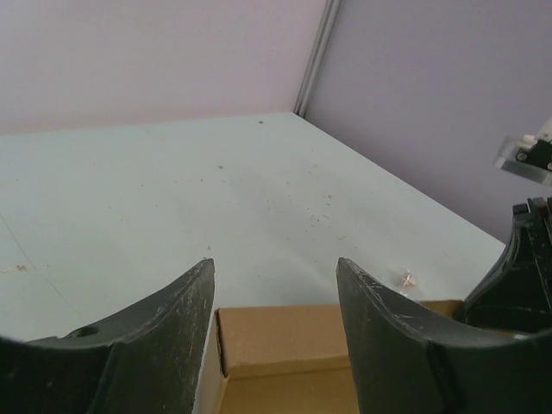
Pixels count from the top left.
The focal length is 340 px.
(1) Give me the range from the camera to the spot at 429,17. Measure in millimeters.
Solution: 671 mm.
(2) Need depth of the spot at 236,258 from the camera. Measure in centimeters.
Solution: 40.5 cm.
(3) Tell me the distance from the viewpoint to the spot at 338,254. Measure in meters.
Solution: 0.464 m.
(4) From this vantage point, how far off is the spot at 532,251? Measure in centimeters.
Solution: 24.9 cm.
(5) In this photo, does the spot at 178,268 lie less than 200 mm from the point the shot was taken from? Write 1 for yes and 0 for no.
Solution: 0
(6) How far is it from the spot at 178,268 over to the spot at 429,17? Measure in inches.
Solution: 27.2 in.
